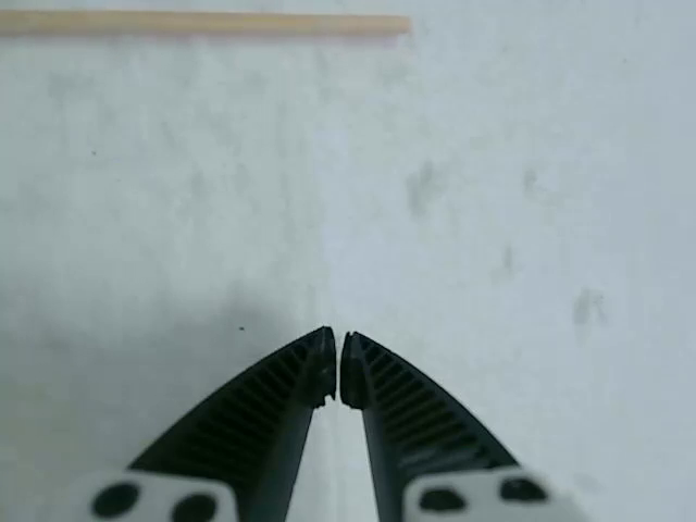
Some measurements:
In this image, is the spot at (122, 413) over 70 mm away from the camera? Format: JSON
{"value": true}
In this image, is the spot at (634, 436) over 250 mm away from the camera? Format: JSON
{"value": false}
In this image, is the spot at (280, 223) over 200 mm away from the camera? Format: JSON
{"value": false}
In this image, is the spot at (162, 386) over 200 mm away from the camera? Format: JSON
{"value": false}
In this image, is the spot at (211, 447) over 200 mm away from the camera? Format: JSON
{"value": false}
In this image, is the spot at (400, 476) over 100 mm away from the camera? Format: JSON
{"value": false}
